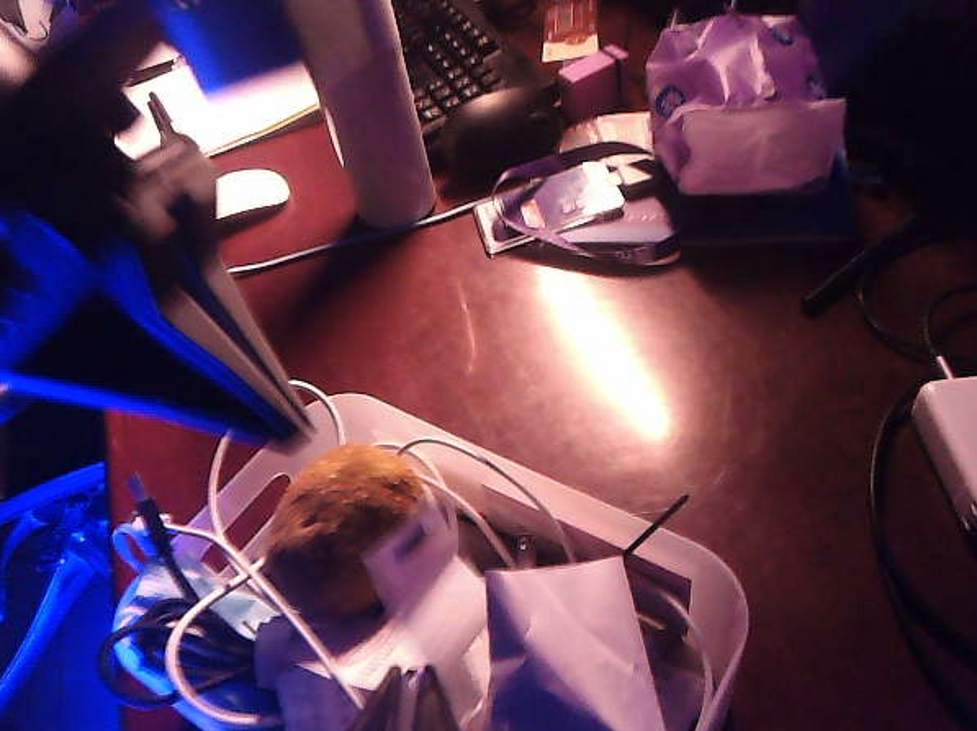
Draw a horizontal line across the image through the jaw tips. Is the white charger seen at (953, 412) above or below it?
In the image, the white charger seen at (953, 412) is above the jaw tips.
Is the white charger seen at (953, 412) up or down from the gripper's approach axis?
Go down.
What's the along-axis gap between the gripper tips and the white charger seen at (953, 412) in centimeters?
It's 25.0cm.
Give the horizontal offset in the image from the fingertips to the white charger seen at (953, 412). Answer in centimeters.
It's 23.6cm to the right.
